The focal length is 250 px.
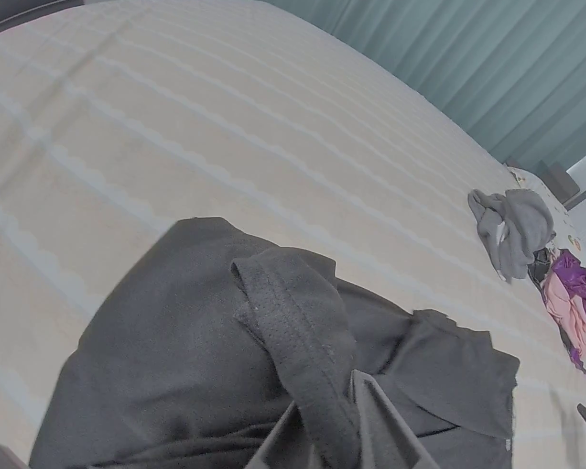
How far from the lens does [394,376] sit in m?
0.155

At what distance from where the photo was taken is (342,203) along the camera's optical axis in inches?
10.96

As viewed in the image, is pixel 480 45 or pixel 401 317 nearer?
pixel 401 317

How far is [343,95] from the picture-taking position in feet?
1.593

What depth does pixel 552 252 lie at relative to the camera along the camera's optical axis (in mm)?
398

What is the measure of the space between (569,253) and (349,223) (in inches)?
24.02

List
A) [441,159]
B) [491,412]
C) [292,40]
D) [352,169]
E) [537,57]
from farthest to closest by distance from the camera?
[537,57], [292,40], [441,159], [352,169], [491,412]

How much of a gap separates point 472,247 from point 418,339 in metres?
0.262

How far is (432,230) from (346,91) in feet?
1.257

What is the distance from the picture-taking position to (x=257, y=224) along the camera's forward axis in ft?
0.724

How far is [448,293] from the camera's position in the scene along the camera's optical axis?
25.8 centimetres

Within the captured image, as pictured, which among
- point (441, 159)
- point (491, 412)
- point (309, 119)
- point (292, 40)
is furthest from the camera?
point (292, 40)

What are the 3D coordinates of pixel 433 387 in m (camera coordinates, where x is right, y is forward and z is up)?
(0.110, 0.158, -0.125)

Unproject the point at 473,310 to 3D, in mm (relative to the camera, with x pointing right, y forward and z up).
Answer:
(231, 258, -98)

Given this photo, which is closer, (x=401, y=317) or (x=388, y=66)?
(x=401, y=317)

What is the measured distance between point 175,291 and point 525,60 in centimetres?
169.4

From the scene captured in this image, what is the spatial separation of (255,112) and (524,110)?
5.162 ft

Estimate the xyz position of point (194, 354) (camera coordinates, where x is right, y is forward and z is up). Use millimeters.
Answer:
(-54, 122, -62)

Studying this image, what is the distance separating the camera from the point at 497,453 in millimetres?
126

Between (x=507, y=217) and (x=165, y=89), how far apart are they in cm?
60.5

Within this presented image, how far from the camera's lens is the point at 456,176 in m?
0.498

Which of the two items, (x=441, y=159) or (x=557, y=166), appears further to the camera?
(x=557, y=166)

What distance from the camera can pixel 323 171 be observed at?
0.299m
